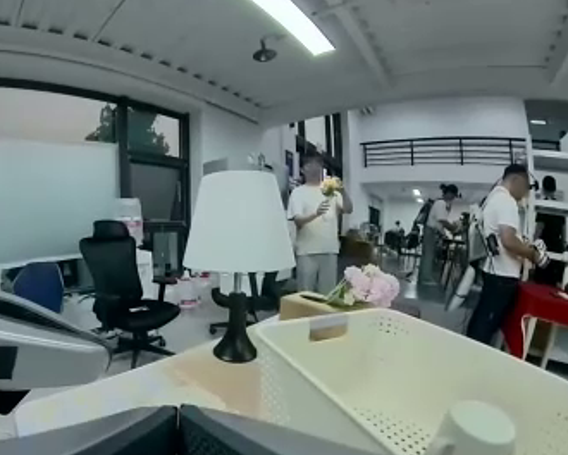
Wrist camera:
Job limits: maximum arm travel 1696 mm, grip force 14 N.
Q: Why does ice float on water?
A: Ice floats because it is less dense than liquid water.
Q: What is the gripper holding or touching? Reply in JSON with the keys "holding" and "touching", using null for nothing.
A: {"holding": null, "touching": null}
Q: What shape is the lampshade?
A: A tapered cylinder, narrower at the top
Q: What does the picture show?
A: A bright workspace with a lamp, pink flowers and a plastic basket on a table, and several people standing in the background.
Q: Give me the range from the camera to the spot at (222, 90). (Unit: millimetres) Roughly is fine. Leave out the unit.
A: 3421
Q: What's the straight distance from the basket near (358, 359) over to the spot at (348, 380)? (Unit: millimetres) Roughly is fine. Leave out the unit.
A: 37
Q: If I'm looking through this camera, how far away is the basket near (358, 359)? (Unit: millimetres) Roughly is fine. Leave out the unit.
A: 401
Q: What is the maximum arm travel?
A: The maximum arm travel is 1696 mm.
